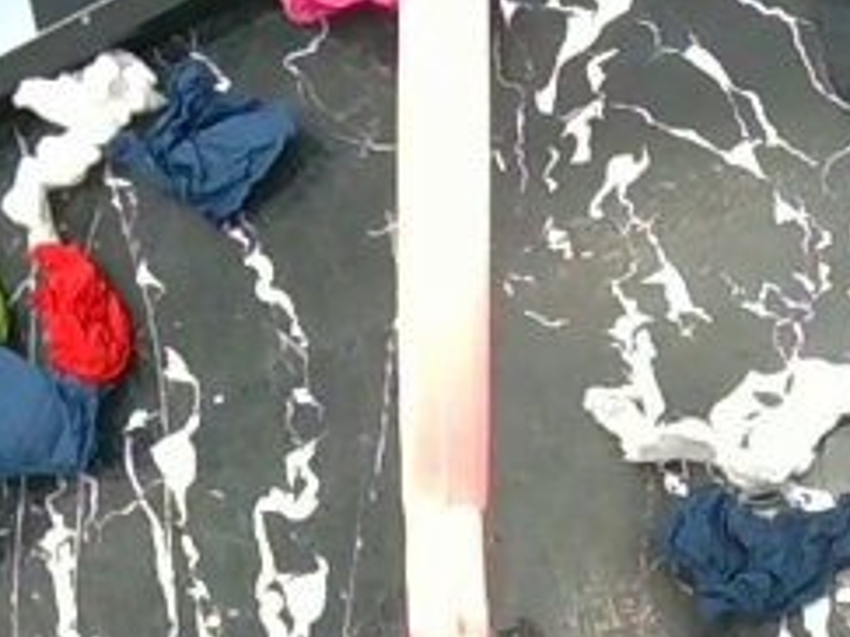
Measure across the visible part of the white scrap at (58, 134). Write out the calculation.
Physical size ≈ 6.2 cm
Edges: (3, 205), (122, 53)
Size in the image = √((122 − 3)² + (205 − 53)²) = 193 px
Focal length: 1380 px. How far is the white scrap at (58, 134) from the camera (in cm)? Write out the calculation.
Distance = focal length × physical size / size in the image = 1380 × 6.2 / 193 = 44.3 cm
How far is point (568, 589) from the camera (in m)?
0.374
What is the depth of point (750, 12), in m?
0.389
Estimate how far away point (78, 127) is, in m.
0.437
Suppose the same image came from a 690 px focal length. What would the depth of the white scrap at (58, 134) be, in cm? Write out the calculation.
Distance = focal length × physical size / size in the image = 690 × 6.2 / 193 = 22.2 cm
